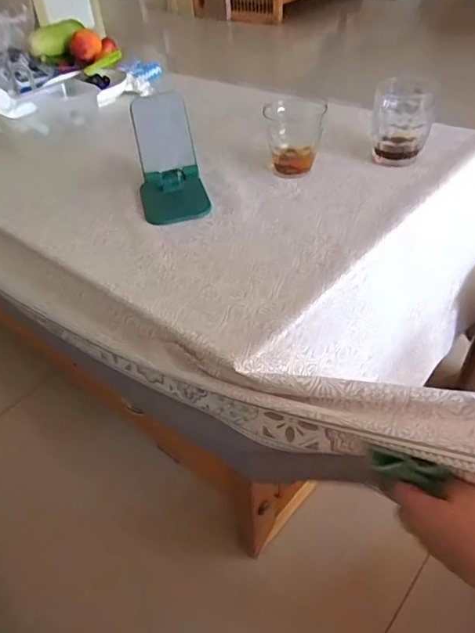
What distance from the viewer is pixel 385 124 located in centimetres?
69.1

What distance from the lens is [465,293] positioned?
0.852m

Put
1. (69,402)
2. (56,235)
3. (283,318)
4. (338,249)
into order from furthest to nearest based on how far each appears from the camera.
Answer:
(69,402), (56,235), (338,249), (283,318)

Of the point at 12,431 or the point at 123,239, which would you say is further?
the point at 12,431

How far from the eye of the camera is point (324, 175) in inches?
27.24

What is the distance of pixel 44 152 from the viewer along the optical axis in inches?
31.42

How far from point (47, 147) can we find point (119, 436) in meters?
0.611

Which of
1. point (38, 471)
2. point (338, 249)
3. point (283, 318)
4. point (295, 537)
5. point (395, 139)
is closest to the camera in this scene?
point (283, 318)

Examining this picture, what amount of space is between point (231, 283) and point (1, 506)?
661 millimetres

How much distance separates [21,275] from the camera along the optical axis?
2.107 ft

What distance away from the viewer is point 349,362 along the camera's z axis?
58.7 cm

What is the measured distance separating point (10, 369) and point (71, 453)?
494 millimetres

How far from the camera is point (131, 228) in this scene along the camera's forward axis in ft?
2.059

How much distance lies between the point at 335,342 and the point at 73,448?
685mm

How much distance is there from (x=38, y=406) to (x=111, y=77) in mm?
724

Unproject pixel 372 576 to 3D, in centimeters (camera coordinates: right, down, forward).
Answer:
(21.0, 40.5, 73.7)

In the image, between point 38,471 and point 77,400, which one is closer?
point 38,471

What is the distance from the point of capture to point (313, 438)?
0.455 metres

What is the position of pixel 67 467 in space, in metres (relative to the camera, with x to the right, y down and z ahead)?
(-0.351, 0.313, 0.966)

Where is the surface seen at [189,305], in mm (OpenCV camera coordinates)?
(-50, -11, 496)

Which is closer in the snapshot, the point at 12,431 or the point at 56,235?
the point at 56,235

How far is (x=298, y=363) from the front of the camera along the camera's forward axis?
505 millimetres

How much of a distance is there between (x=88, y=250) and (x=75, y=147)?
0.318 metres
